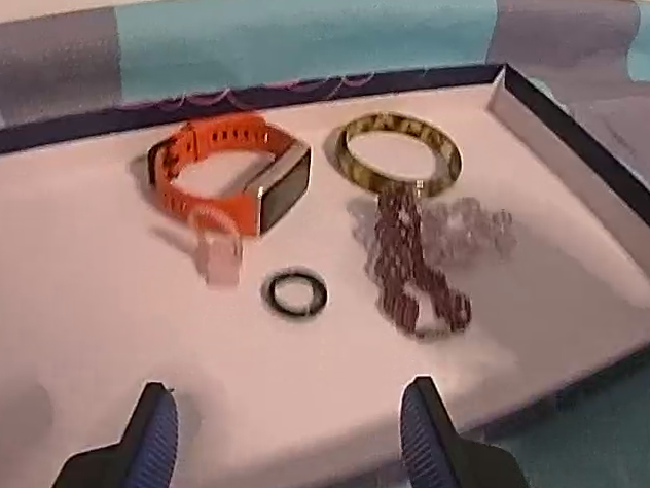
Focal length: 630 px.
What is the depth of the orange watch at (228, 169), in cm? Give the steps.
Actual span ≈ 6.8 cm
Edges: (151, 148), (305, 190)
Apparent span = √((305 - 151)² + (190 - 148)²) = 160 px
Distance = focal length × actual span / apparent span = 630 × 6.8 / 160 = 26.8 cm
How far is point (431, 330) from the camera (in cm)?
22.8
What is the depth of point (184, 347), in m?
0.21
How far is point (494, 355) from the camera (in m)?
0.23
